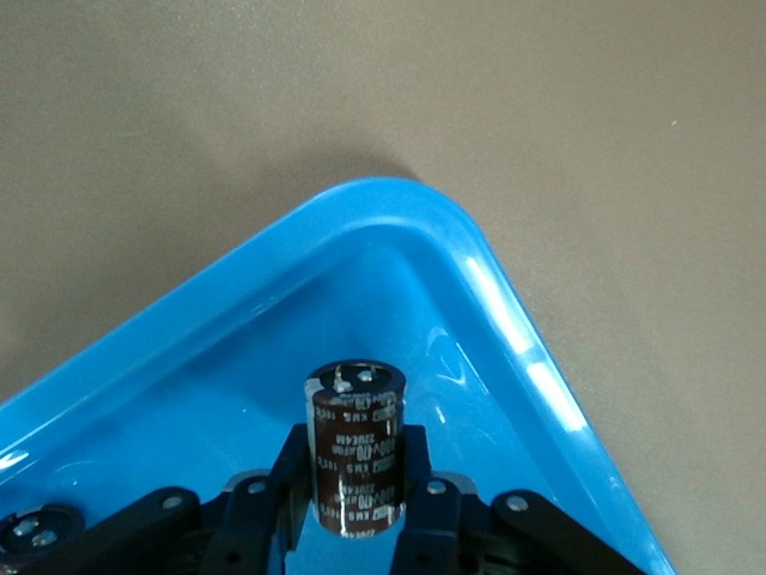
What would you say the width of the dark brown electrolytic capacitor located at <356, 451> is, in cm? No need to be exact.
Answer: It's about 3 cm across.
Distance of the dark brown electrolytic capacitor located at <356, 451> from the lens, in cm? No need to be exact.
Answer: 13 cm.
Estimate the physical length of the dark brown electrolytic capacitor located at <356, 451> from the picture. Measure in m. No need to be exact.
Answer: It's 0.05 m long.
